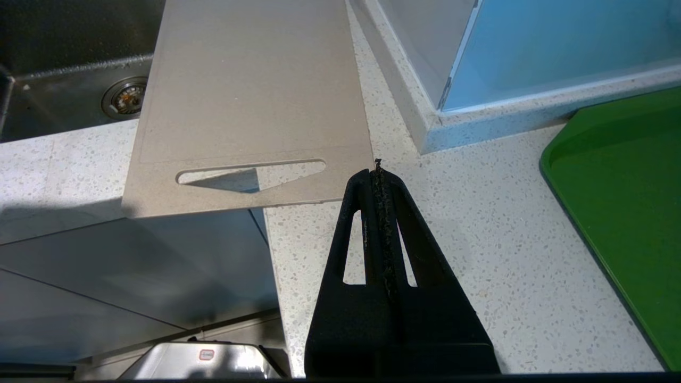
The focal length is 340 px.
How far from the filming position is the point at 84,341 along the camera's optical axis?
0.82 metres

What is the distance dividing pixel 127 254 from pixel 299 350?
339 millimetres

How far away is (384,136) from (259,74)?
173 mm

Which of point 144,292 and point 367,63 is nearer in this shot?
point 367,63

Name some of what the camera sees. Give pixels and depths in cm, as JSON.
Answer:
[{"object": "green tray", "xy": [628, 202], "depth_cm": 34.3}]

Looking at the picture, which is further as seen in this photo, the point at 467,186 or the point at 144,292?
the point at 144,292

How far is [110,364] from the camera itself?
3.459ft

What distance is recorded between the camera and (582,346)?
28.2 cm

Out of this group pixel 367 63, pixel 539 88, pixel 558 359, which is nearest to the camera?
pixel 558 359

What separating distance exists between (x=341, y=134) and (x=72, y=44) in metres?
0.67

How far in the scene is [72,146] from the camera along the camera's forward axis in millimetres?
374

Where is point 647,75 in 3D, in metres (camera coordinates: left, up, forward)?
(-0.327, 0.127, 0.368)

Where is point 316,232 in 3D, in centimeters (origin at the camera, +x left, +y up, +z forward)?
(2.4, -3.7, 32.6)

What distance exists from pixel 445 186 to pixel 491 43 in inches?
5.35

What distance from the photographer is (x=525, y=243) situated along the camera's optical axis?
0.32 m

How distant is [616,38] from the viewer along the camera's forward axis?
12.05 inches

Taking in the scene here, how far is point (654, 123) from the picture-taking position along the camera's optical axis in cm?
37.3

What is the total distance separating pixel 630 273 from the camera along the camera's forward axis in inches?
12.13
